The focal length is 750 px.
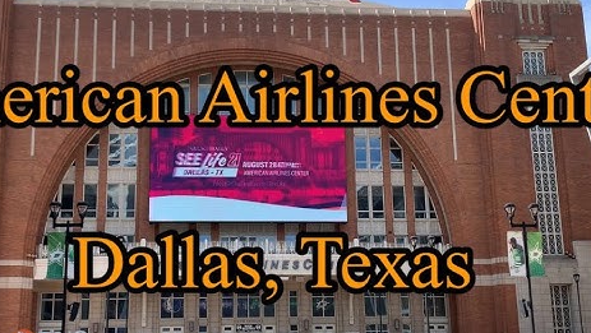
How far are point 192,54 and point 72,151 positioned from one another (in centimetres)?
1034

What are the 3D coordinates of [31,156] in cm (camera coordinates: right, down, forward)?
(-1705, -66, 4801)

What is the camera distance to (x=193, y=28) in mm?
51609

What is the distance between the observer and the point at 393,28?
53.4m

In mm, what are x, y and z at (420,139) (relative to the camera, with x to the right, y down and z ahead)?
(8505, -1821, 51864)

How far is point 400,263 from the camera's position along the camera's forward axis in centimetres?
922

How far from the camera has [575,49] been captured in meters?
53.5

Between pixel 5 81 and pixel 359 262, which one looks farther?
pixel 5 81

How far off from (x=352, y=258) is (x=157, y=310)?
4153 centimetres

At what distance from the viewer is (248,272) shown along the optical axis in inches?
345

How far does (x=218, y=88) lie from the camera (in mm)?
8425

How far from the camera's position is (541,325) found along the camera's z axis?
48.1 m

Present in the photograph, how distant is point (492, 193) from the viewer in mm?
50239

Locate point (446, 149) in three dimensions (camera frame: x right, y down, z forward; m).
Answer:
(10.16, -1.11, 51.48)

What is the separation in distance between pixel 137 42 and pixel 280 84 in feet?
145

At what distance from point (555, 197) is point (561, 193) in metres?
0.41

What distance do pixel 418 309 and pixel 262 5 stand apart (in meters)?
23.3

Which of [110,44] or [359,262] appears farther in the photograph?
[110,44]

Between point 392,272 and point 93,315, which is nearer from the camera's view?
point 392,272

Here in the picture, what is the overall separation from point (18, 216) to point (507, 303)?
31.3 meters

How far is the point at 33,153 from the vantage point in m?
48.1
